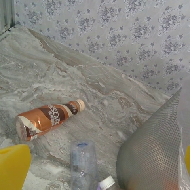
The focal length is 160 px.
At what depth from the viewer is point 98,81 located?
1.723ft

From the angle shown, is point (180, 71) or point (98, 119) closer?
point (98, 119)

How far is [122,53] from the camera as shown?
1.838 ft

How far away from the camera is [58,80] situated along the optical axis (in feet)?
1.542

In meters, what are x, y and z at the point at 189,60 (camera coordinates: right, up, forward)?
(0.323, 0.120, 0.509)

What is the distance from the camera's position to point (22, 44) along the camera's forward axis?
0.507m

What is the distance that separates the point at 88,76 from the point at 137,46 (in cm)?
19.5

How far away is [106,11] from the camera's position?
471 mm

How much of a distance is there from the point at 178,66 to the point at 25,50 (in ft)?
1.694

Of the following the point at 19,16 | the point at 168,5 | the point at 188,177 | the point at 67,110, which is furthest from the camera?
the point at 19,16

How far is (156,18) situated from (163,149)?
38.3cm

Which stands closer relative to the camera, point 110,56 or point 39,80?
point 39,80

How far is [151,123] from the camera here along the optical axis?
29.7 centimetres

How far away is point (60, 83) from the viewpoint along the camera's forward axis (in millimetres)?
468

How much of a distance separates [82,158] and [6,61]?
0.337m

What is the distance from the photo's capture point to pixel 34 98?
0.411 metres

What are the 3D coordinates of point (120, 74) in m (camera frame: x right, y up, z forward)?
(0.098, 0.079, 0.588)
